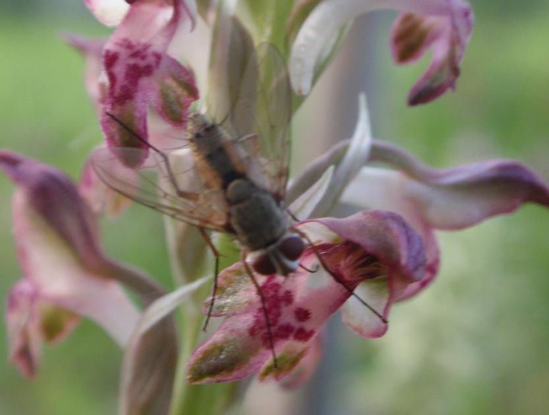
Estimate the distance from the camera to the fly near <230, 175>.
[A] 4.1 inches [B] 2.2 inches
B

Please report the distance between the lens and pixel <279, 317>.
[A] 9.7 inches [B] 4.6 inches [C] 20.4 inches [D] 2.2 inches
D

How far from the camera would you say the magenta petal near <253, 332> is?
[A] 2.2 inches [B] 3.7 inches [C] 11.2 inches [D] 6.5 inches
A

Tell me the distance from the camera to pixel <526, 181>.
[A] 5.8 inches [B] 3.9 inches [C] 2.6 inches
C

